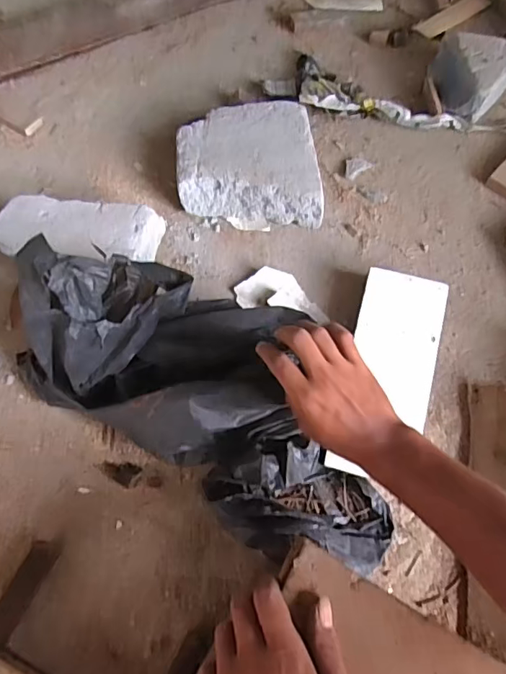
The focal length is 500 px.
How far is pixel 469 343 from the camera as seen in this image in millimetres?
646

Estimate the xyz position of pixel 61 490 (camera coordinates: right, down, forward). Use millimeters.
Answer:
(-226, 181, 587)

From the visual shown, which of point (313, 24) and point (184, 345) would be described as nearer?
point (184, 345)

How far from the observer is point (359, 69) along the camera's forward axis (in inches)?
33.79

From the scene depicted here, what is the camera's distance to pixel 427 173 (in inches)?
29.93

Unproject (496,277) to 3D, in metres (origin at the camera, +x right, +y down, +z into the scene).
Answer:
(0.336, -0.082, 0.684)

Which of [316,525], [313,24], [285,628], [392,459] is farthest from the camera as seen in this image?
[313,24]

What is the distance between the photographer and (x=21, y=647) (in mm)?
513

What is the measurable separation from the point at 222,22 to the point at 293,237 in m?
0.487

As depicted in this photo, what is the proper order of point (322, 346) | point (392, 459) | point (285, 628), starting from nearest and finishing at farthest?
point (285, 628), point (392, 459), point (322, 346)

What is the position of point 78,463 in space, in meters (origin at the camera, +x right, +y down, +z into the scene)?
(-0.210, 0.153, 0.600)

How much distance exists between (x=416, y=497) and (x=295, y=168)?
475mm

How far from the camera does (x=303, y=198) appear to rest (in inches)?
26.62

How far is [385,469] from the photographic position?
0.402m

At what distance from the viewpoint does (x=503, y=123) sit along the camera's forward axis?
79.6 centimetres

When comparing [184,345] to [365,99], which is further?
[365,99]

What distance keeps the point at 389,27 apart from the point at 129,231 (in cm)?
62.1

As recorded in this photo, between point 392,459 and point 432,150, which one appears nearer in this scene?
point 392,459

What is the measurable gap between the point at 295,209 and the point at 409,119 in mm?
257

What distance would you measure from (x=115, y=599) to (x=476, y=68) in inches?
34.24

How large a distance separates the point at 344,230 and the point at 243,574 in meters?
0.475

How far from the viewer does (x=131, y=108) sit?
83.8 centimetres

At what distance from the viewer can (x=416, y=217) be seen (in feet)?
2.384
